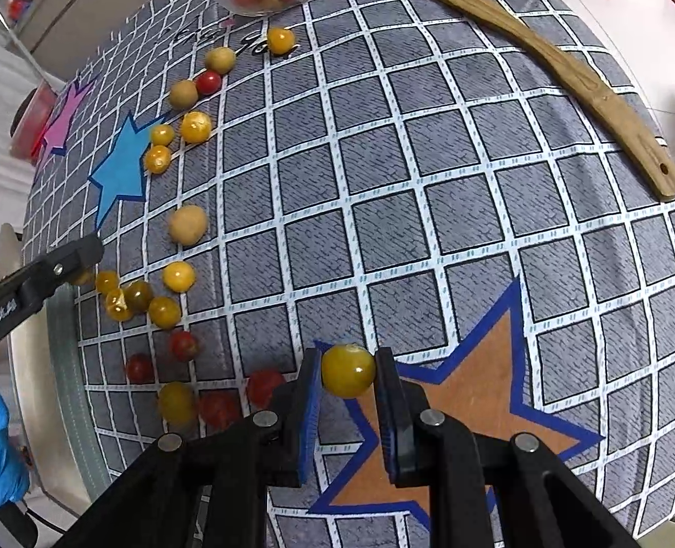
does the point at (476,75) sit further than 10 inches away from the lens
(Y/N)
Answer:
N
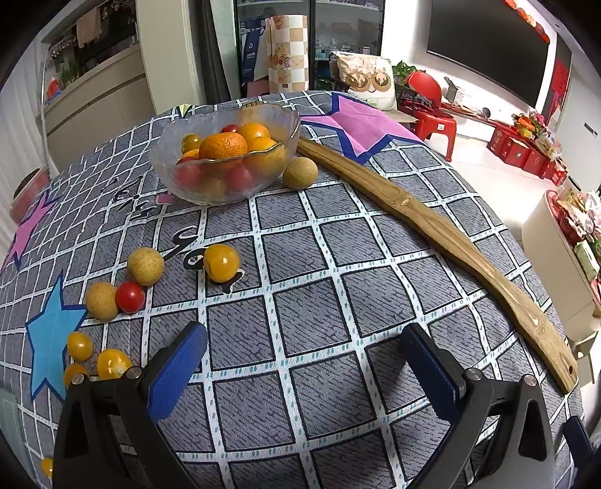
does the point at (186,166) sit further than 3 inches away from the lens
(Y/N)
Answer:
Y
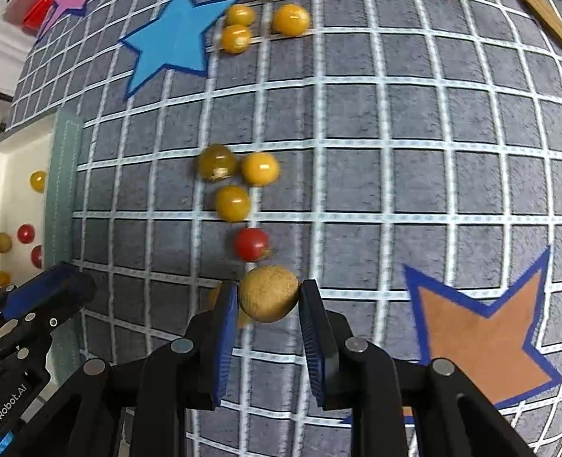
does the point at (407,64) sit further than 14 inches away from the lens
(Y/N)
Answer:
N
